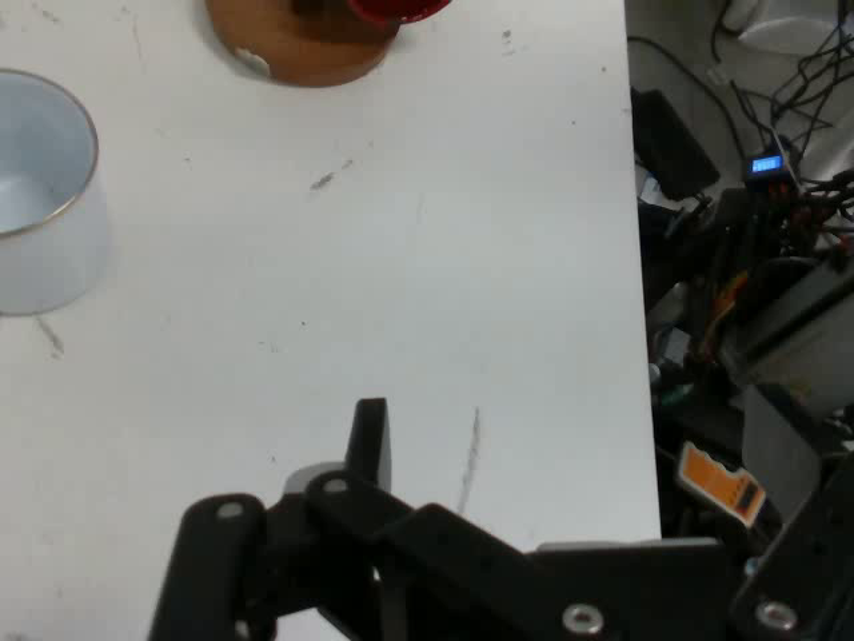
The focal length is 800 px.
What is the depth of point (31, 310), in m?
0.477
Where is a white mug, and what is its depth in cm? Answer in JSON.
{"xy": [55, 233], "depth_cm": 41.2}
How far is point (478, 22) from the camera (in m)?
0.668
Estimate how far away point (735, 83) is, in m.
1.429
